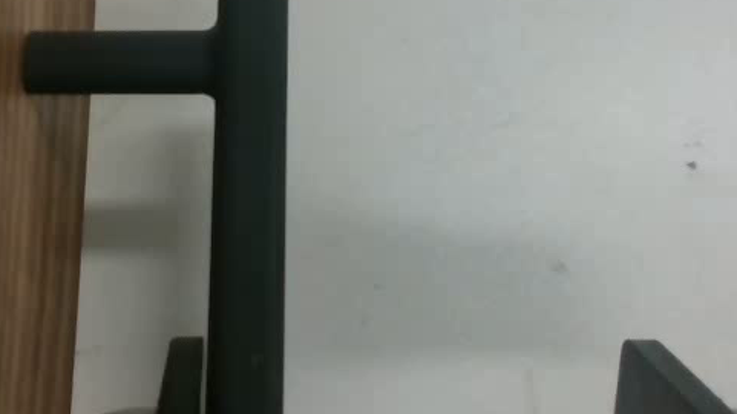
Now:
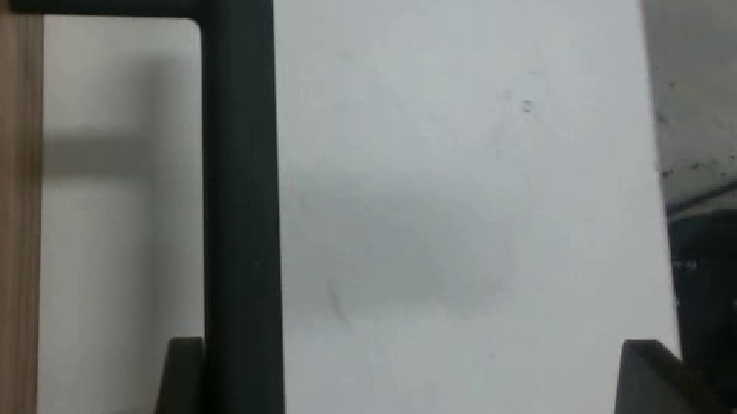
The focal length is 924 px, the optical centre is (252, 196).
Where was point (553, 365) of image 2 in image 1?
out of view
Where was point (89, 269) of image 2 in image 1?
out of view
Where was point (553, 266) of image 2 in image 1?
out of view
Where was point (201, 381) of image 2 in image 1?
moved
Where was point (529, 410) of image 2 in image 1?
out of view
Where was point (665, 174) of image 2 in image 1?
out of view
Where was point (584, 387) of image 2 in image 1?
out of view
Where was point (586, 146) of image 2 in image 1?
out of view
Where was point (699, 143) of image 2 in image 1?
out of view
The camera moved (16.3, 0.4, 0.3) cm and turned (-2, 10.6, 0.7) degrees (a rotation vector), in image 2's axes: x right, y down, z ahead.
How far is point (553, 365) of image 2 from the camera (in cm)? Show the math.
Match in image 1: out of view, so can't triangulate
Depth by eye: about 26.1 cm
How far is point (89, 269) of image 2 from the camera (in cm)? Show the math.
Match in image 1: out of view, so can't triangulate
Depth by eye: about 25.6 cm
